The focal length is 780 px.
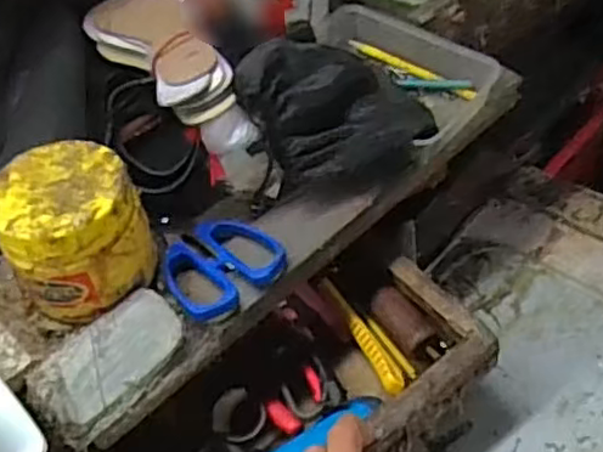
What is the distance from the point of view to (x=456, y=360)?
581 millimetres

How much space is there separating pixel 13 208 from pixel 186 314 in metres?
0.133

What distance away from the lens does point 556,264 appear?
2.434 feet

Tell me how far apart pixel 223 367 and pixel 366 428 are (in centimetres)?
12.5

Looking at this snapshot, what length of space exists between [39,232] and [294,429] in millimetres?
239

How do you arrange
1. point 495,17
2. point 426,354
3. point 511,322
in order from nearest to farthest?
point 426,354, point 511,322, point 495,17

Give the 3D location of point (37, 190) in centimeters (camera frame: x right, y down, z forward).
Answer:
(-17.5, -2.4, 52.0)

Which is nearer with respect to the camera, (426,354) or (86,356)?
(86,356)

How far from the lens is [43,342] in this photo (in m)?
0.530

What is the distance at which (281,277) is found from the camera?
56.9cm

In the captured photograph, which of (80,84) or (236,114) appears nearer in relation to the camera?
(236,114)

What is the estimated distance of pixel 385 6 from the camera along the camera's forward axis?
75.5cm

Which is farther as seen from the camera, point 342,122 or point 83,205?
point 342,122

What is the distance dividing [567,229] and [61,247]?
497 mm

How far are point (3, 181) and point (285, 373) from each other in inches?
9.90

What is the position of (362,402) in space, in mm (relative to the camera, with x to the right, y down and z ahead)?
(47, 134, 589)

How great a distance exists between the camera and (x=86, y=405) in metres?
0.504

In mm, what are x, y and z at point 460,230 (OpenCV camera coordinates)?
(159, 4, 777)

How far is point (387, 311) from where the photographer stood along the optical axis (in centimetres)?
63.0

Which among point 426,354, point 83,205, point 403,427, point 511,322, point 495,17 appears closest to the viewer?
point 83,205

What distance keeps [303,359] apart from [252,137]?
18.0 centimetres

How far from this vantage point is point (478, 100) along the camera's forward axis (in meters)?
0.648

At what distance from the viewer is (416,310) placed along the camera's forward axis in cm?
62.2
